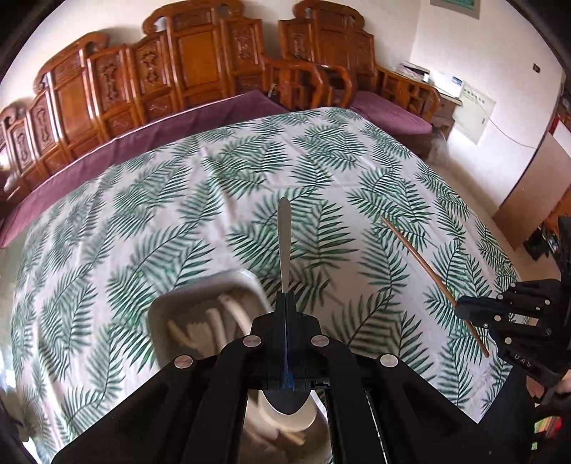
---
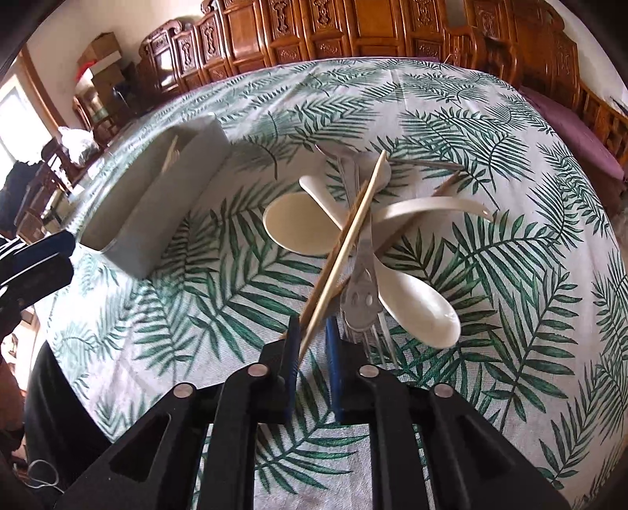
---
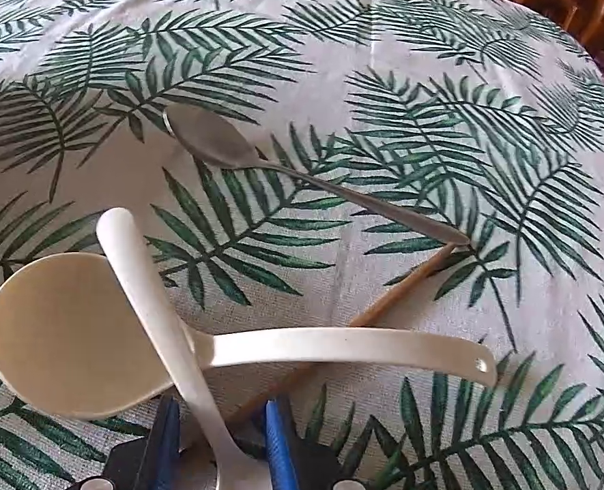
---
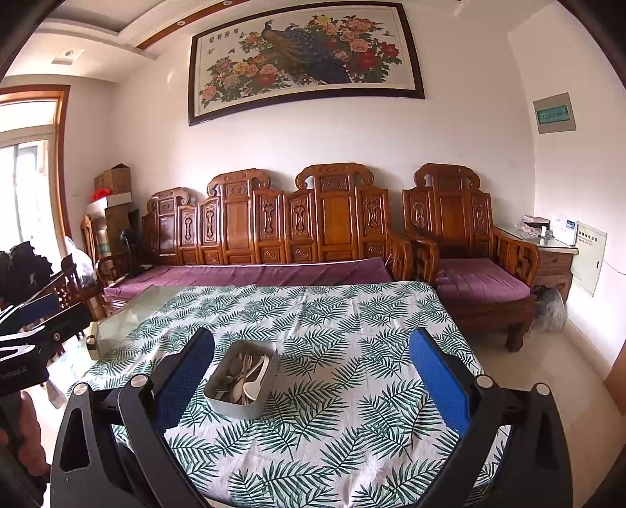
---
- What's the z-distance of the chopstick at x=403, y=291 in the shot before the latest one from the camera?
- 6.2 inches.
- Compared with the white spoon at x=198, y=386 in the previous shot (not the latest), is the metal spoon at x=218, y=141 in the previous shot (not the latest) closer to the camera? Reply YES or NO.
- NO.
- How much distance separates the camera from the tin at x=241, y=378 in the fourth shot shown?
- 19.5 inches.
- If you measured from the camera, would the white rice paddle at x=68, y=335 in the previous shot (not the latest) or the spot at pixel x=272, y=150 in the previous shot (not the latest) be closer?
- The white rice paddle at x=68, y=335 in the previous shot (not the latest).
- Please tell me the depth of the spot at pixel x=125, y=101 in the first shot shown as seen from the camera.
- 27.1 inches.
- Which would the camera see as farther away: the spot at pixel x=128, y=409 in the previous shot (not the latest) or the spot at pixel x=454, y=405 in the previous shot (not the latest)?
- The spot at pixel x=454, y=405 in the previous shot (not the latest).
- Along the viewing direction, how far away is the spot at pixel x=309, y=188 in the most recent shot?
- 61.9 inches.
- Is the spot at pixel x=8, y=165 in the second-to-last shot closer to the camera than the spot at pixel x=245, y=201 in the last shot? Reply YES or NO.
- YES.
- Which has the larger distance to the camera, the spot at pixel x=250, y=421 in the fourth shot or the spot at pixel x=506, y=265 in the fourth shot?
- The spot at pixel x=506, y=265 in the fourth shot.
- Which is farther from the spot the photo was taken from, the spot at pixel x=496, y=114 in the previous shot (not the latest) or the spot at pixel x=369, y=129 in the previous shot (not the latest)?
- The spot at pixel x=496, y=114 in the previous shot (not the latest).
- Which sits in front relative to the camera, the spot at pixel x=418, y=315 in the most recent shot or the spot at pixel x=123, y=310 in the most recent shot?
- The spot at pixel x=418, y=315 in the most recent shot.
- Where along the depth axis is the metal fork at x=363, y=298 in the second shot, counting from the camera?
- 4.9 inches.
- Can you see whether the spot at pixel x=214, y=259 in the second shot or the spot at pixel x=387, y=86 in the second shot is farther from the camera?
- The spot at pixel x=387, y=86 in the second shot.
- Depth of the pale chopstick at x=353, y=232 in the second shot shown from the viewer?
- 5.7 inches.
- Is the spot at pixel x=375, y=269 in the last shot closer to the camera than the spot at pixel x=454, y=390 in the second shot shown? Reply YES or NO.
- NO.
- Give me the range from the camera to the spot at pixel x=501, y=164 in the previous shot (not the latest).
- 8.7 inches.
